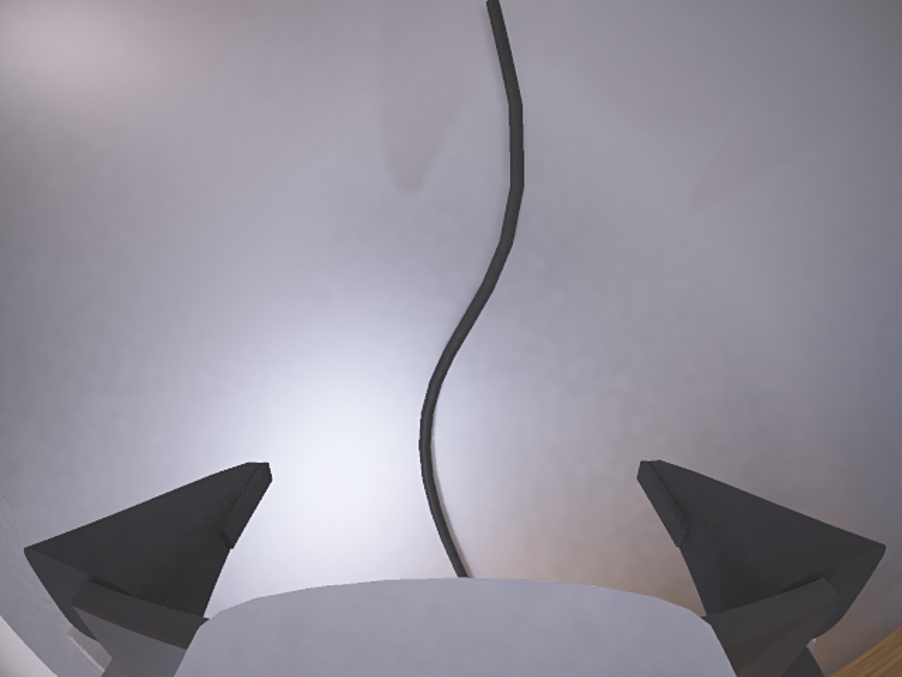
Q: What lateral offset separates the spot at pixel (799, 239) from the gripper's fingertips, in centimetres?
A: Roughly 15.2 cm right.
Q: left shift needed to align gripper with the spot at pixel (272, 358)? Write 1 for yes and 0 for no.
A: 1
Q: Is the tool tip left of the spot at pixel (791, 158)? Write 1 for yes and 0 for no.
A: 1
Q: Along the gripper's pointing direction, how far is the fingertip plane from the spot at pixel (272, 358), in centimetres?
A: 7.6 cm along the approach axis.
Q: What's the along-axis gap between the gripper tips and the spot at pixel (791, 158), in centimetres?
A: The spot at pixel (791, 158) is 7.1 cm ahead.
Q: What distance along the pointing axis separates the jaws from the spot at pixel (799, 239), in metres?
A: The spot at pixel (799, 239) is 0.071 m ahead.
